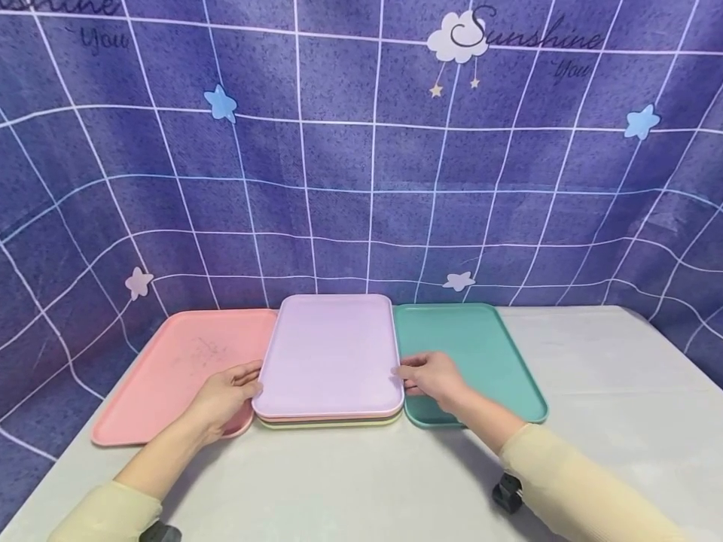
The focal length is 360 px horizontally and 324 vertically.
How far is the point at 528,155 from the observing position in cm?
56.2

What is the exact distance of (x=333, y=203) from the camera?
1.932ft

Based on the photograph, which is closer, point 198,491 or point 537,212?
point 198,491

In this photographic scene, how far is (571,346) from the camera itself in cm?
64.6

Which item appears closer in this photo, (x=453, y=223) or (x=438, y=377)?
(x=438, y=377)

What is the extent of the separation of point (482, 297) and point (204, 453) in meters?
0.57

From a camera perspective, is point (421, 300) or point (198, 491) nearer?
point (198, 491)

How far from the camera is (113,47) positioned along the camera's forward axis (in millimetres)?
482

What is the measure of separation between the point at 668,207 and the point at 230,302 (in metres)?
0.87

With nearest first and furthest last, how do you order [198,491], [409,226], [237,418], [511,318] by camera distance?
[198,491], [237,418], [409,226], [511,318]

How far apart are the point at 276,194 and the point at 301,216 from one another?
2.22 inches

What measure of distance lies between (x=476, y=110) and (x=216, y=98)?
36.4cm

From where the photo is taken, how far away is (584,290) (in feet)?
2.46

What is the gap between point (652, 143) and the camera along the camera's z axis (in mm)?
547

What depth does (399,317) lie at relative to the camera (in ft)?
2.38

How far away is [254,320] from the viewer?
75.6 cm

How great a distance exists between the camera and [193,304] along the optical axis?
30.69 inches

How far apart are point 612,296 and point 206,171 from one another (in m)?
0.85

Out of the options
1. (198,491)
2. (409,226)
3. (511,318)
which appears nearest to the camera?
(198,491)

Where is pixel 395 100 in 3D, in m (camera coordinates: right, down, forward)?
(0.048, -0.263, 0.495)

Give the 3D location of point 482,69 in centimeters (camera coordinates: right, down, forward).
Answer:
(16.0, -29.4, 46.4)

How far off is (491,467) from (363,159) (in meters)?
0.51

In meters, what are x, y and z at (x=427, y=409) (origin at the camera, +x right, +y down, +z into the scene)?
(0.100, 0.233, 0.539)
